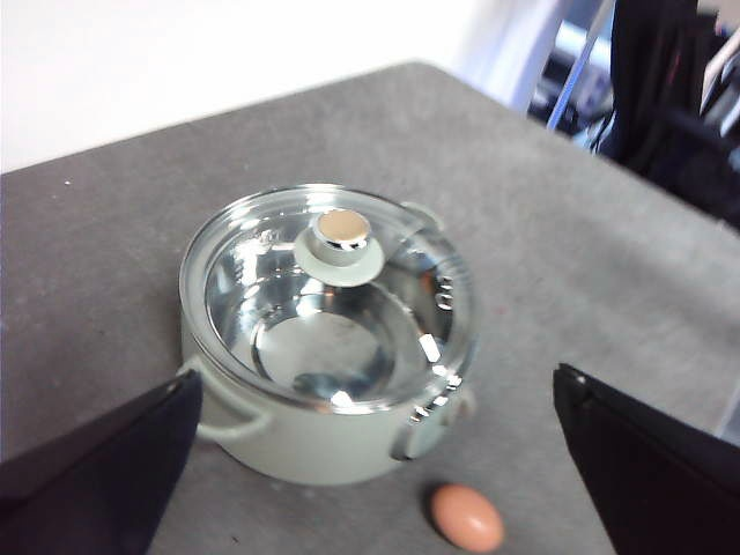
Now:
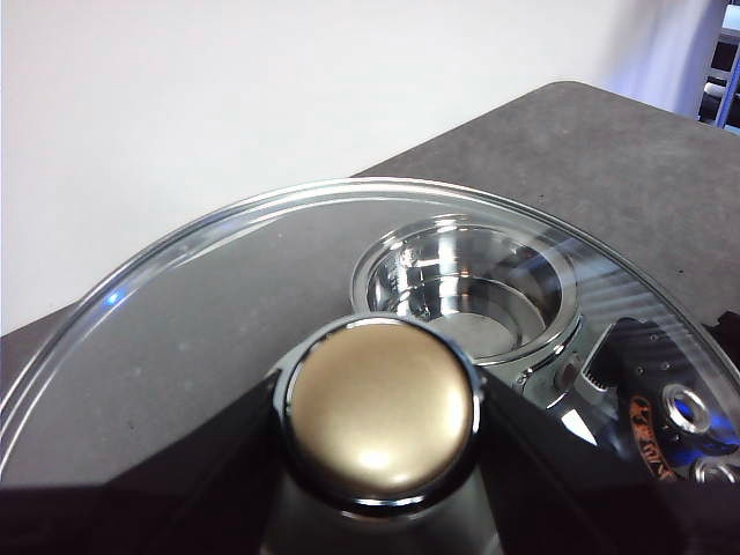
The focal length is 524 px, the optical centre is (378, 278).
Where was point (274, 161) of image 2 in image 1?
[69, 87]
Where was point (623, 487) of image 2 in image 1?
on the gripper
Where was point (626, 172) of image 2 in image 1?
[484, 169]
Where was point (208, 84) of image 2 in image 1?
out of view
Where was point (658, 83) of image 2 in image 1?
[498, 84]
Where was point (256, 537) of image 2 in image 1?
on the gripper
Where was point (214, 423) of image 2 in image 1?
on the gripper
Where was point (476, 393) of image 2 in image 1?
moved
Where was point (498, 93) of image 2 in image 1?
[358, 59]
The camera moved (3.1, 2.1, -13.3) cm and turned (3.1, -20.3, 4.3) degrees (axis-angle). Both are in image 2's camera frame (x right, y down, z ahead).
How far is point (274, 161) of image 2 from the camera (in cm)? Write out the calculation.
Same point in image 1: (69, 87)
Lens distortion: small
Corrected for the turn = (69, 87) rotated by (-3.1, 20.3, -4.3) degrees = (276, 154)
Disparity in y = 154 - 161 = -7 px, too small to triangulate
Estimated depth ≈ 87.6 cm
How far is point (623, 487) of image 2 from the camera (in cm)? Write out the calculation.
Same point in image 1: it moves with the camera, so can't triangulate
Estimated depth ≈ 7.0 cm
